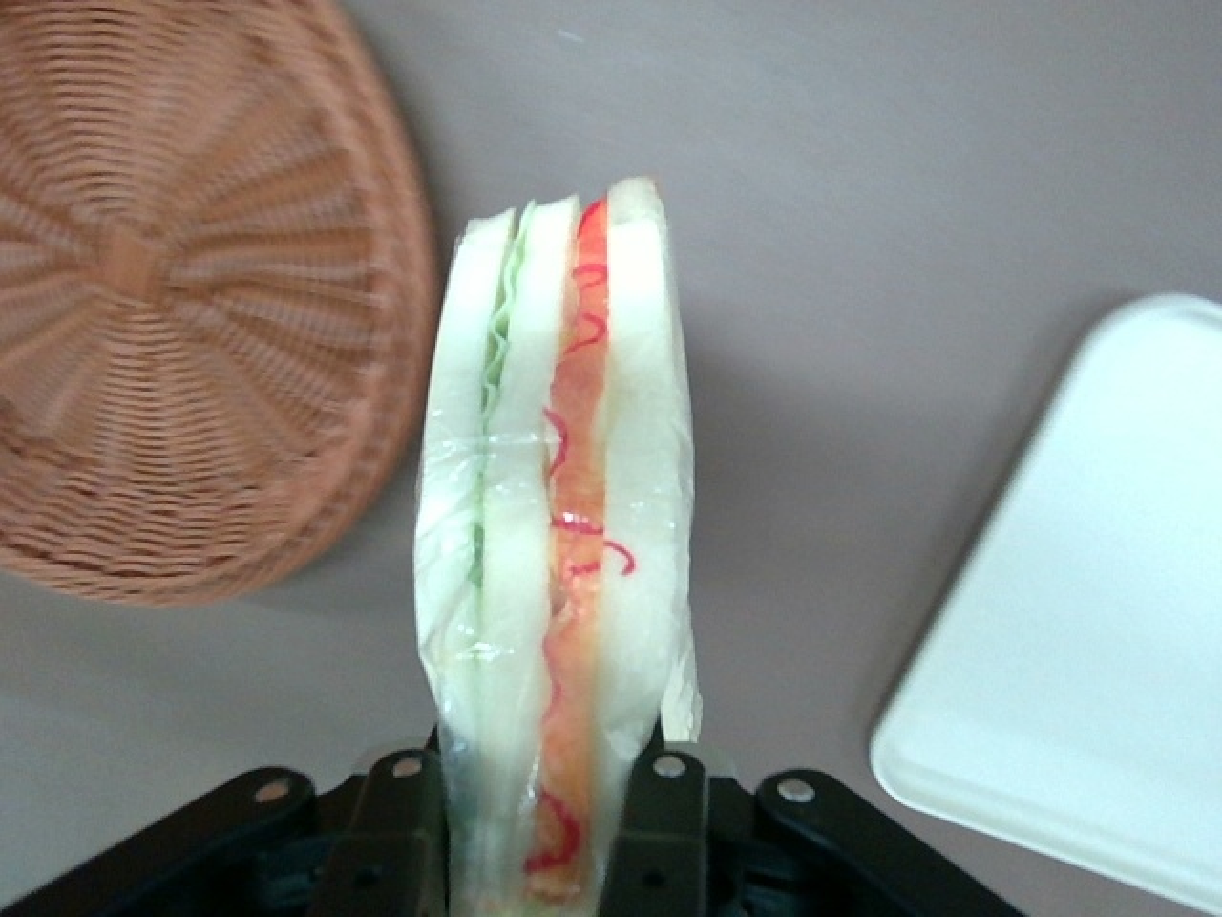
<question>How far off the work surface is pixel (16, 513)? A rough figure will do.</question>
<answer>4 centimeters</answer>
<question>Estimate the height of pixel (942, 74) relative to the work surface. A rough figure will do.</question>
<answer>0 centimeters</answer>
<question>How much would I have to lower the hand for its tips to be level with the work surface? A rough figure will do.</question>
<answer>19 centimeters</answer>
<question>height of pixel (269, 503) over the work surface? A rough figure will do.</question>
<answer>3 centimeters</answer>
